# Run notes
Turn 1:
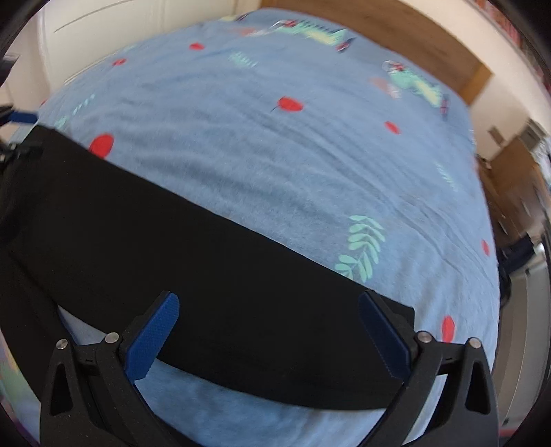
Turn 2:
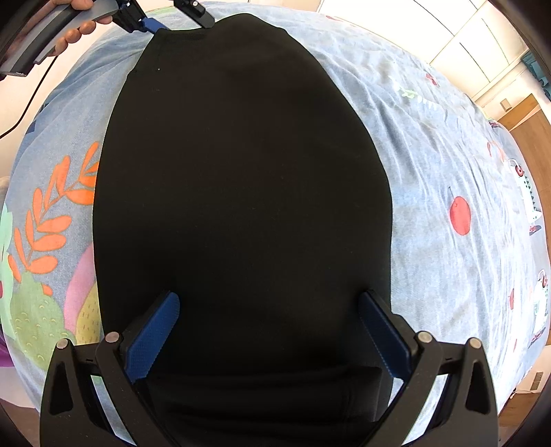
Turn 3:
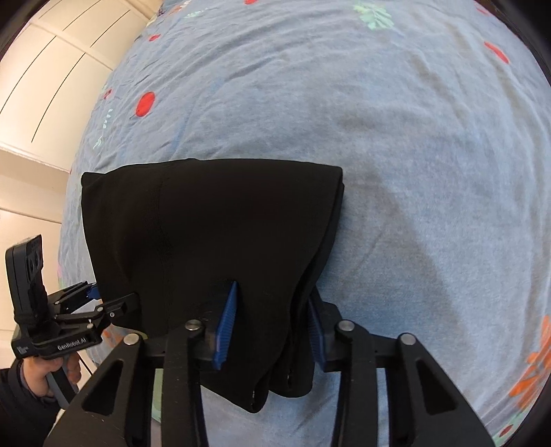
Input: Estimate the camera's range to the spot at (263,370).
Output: 0.097 metres
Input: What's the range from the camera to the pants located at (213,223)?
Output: 0.127 metres
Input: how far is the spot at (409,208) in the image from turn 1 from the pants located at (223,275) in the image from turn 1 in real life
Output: 0.287 metres
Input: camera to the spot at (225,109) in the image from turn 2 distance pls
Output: 0.122 metres
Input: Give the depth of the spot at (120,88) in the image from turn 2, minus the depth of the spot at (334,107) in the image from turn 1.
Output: -0.228 metres
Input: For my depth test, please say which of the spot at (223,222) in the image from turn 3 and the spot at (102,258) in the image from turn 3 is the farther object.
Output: the spot at (102,258) in the image from turn 3
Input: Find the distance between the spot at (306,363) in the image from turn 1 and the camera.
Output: 0.146 metres
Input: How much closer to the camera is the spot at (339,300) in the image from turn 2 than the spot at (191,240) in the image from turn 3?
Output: 0.028 metres
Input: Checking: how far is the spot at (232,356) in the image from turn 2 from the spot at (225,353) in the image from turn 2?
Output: 0.004 metres
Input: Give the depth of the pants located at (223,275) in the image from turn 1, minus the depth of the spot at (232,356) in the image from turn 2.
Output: 0.075 metres
